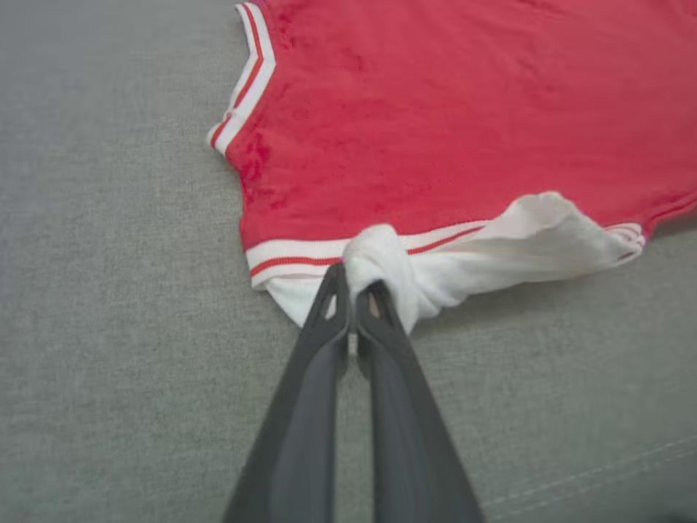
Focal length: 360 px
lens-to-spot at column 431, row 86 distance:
0.219 m.
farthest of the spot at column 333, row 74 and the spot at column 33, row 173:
The spot at column 333, row 74.
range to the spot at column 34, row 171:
0.173 m.
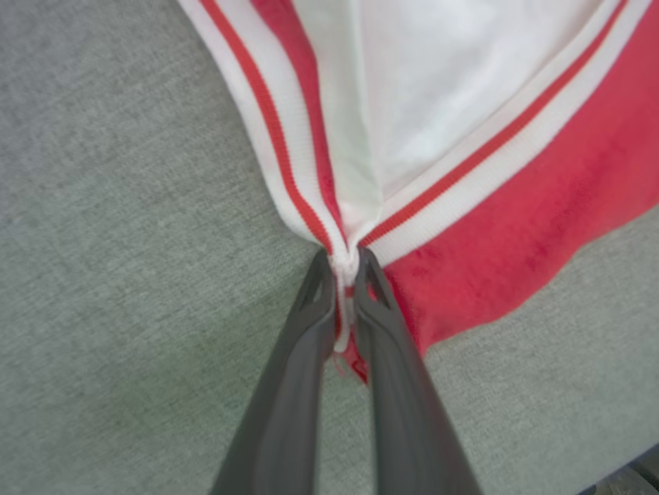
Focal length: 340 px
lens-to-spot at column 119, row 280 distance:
0.094 m.
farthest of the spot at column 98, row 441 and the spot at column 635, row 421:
The spot at column 635, row 421.
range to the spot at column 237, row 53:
0.082 m.
